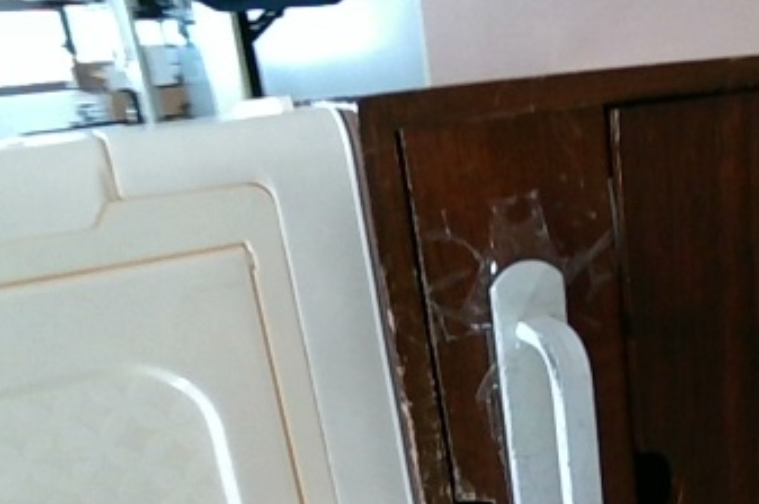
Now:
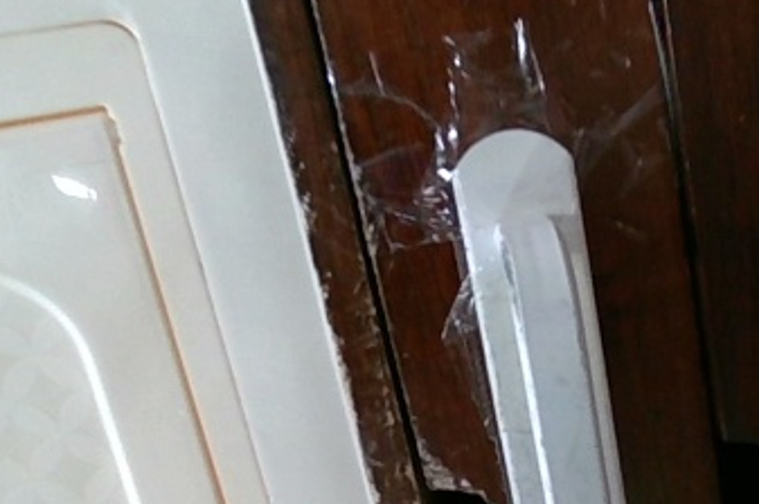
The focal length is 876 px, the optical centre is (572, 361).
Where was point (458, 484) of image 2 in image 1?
[478, 496]
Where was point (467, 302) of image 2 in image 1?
[494, 373]
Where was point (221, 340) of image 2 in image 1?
[316, 407]
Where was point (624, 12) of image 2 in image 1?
[595, 186]
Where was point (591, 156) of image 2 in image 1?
[571, 275]
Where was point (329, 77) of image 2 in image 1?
[415, 227]
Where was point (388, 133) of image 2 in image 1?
[450, 263]
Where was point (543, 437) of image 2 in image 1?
[567, 459]
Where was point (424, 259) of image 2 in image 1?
[467, 346]
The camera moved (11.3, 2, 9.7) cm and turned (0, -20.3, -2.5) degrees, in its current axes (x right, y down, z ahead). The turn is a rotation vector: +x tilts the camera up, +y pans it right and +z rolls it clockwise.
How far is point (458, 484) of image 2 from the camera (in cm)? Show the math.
Match in image 1: (478, 496)
Lens distortion: small
With the camera's turn undone = (478, 496) rotated by (0, 20.3, 2.5) degrees = (787, 502)
Shift in x = 787 - 458 = 329 px
Pixels from centre = 787 - 572 = 215 px
Depth = (focal length · move right - pixels from centre · move ahead) / shift = (876 · 11.3 - 215 · 9.7) / 329 = (9898.8 - 2085.5) / 329 = 7813.3 / 329 = 23.7 cm
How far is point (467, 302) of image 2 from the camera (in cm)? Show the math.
Match in image 1: (494, 373)
Lens distortion: small
With the camera's turn undone = (494, 373) rotated by (0, 20.3, 2.5) degrees = (810, 377)
Shift in x = 810 - 467 = 343 px
Pixels from centre = 810 - 572 = 238 px
Depth = (focal length · move right - pixels from centre · move ahead) / shift = (876 · 11.3 - 238 · 9.7) / 343 = (9898.8 - 2308.6) / 343 = 7590.2 / 343 = 22.1 cm
